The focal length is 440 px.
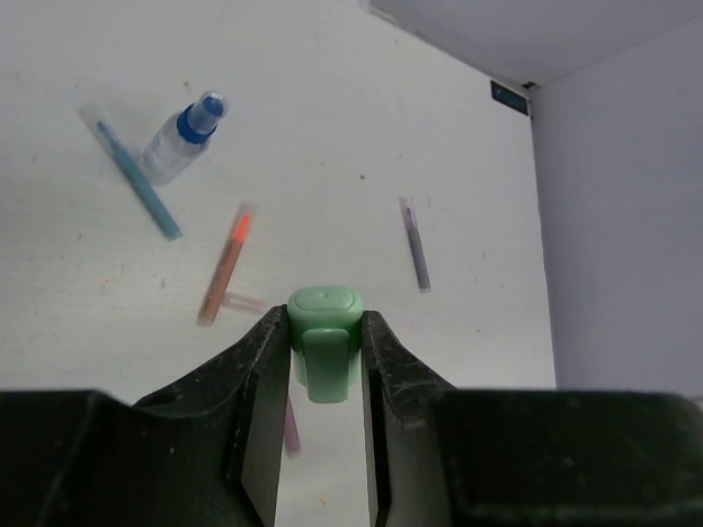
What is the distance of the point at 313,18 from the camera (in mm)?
497

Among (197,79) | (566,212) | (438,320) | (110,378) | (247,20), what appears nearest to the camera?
(110,378)

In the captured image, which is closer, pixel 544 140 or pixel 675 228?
pixel 675 228

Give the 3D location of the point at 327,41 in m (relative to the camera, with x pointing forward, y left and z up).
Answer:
(0.506, 0.028, 0.254)

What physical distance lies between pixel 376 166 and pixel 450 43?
0.975ft

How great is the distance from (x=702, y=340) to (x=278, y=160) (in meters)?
0.627

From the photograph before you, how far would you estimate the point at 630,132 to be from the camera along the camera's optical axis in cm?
70.2

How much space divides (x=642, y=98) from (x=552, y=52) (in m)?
0.155

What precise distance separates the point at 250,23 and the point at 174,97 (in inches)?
4.96

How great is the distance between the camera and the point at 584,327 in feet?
2.433

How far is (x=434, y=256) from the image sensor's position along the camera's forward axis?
570 millimetres

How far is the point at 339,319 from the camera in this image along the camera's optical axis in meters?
0.133

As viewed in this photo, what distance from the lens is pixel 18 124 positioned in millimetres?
311

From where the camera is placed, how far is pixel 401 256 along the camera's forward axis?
0.534 metres

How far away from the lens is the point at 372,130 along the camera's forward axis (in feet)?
1.743

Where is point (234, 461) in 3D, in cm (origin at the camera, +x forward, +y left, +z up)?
(7.0, 1.9, -3.2)

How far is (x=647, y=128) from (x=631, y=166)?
0.189 ft

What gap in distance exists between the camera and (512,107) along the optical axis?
29.13 inches

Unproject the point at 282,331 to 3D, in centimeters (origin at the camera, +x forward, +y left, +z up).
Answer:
(12.2, 1.9, -1.9)

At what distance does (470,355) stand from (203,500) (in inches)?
22.20

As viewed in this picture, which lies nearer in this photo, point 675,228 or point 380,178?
point 380,178

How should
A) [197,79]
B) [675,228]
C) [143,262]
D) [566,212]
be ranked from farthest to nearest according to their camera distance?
1. [566,212]
2. [675,228]
3. [197,79]
4. [143,262]

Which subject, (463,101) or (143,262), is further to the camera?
(463,101)
